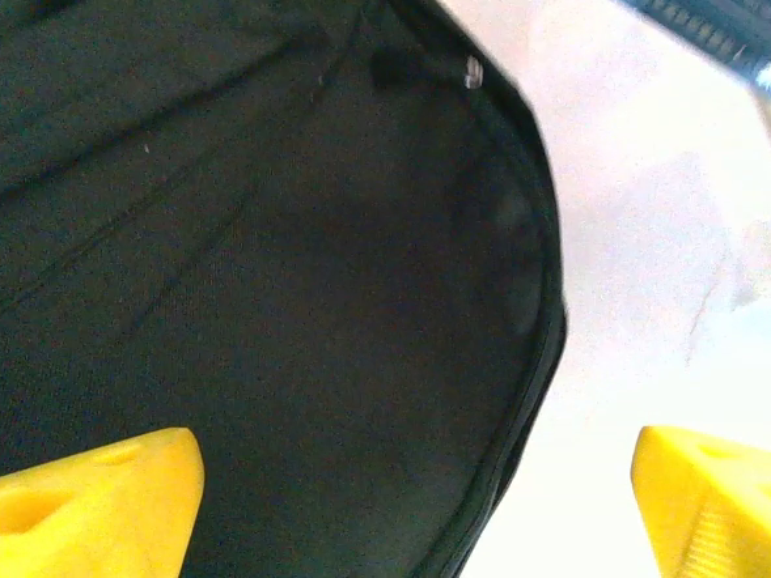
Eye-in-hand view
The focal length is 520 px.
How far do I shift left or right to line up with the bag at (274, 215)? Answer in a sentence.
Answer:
Measured left/right from the fingertips, the bag sits 5.7 cm to the left.
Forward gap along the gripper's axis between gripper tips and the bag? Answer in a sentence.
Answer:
Along the gripper's pointing direction, the bag lies ahead of the fingertips by 12.7 cm.
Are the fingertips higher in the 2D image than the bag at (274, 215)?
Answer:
No.
